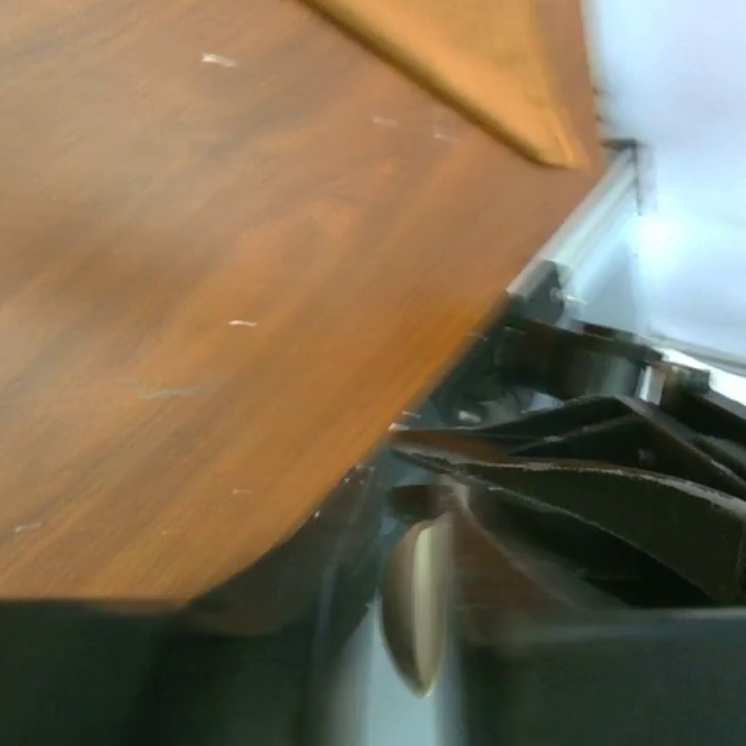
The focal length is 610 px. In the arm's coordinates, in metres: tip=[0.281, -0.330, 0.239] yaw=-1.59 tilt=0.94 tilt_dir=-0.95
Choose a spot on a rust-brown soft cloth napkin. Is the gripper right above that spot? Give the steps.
Rust-brown soft cloth napkin: at (474, 50)
Spot straight below the gripper: (68, 322)
Gap right in the picture ≈ 0.305 m
Gap up in the picture ≈ 0.155 m
Picture right, in the arm's axes = (cos(yaw), sin(yaw)) = (cos(-1.59), sin(-1.59)) = (-0.019, -1.000)
Picture up, in the arm's axes = (-sin(yaw), cos(yaw)) = (1.000, -0.019)
Move = gap right × picture right + gap up × picture up = 0.305 × (-0.019, -1.000) + 0.155 × (1.000, -0.019) = (0.149, -0.308) m
Goal = tip + move = (0.281, -0.330) + (0.149, -0.308) = (0.430, -0.638) m
Distance to move = √(0.149² + (-0.308)²) = 0.342 m
Lined up (within 0.02 m)? 0.342 ≥ 0.02, so no
